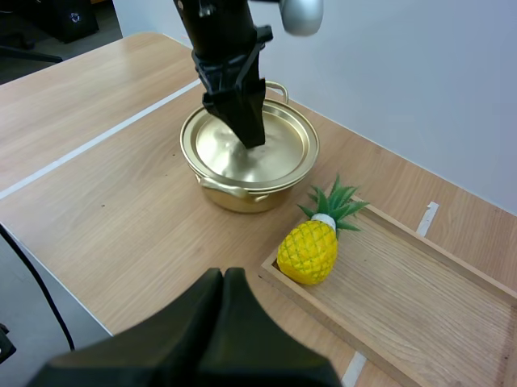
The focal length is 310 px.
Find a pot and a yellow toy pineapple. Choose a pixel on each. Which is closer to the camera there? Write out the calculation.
Pot: pixel (245, 181), depth ≈ 34.6 cm
Yellow toy pineapple: pixel (308, 251), depth ≈ 30.6 cm
Depths: 30.6 < 34.6
Closer: yellow toy pineapple
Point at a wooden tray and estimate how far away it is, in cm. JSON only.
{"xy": [422, 314], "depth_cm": 33.7}
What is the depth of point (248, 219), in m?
0.402
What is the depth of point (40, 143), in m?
0.448
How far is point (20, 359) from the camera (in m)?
0.925
